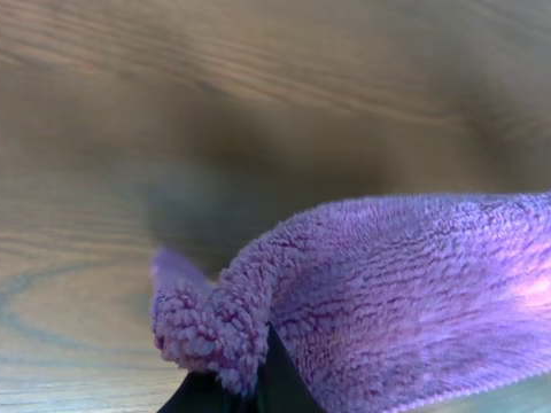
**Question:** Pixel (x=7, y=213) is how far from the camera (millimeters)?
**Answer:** 288

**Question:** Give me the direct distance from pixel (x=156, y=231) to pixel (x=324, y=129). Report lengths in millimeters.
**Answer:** 229

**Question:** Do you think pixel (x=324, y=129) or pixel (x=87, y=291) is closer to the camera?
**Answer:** pixel (x=87, y=291)

